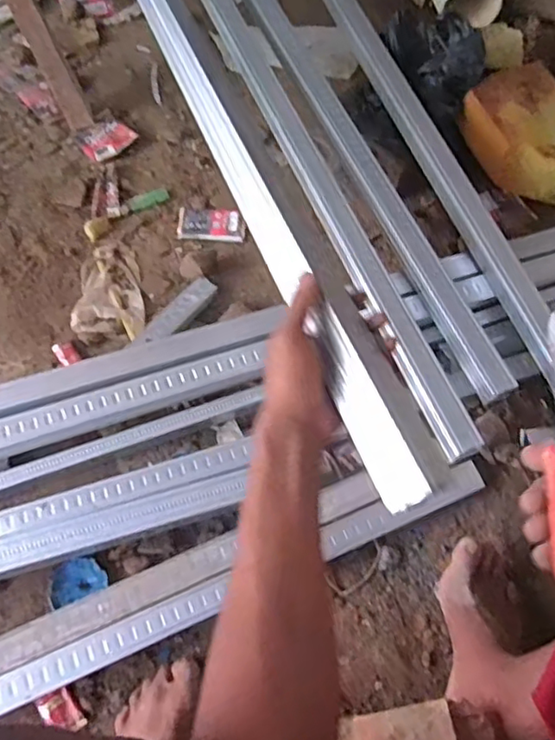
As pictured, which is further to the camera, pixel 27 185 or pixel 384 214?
pixel 27 185

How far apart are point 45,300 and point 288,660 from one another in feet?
2.289

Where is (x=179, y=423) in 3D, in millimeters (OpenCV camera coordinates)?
(-129, 68, 809)

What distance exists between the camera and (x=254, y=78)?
2.865ft

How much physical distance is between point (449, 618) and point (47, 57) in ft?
3.235

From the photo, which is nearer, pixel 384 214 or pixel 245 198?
pixel 245 198

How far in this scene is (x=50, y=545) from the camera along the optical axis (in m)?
0.679

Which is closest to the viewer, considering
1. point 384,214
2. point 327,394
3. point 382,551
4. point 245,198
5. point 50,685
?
point 327,394

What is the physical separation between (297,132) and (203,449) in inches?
18.17

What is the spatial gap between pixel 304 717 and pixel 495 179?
0.848 m

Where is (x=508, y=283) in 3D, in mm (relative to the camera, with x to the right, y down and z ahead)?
(297, -112, 767)

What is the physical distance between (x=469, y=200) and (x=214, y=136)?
0.404m

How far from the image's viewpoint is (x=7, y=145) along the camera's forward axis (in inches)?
41.35

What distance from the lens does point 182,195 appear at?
0.995 metres

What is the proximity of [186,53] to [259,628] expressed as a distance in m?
0.564

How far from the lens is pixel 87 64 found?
113.1cm

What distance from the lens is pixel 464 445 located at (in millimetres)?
686

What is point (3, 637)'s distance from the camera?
666 mm

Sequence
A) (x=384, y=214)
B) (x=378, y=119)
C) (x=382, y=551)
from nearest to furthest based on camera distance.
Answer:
(x=382, y=551)
(x=384, y=214)
(x=378, y=119)

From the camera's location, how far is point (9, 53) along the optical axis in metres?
1.145

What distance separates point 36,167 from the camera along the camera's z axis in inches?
40.30

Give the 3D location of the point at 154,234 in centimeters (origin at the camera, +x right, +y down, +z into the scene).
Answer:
(-19.7, -21.9, 96.6)

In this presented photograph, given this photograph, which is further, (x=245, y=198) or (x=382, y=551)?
(x=382, y=551)
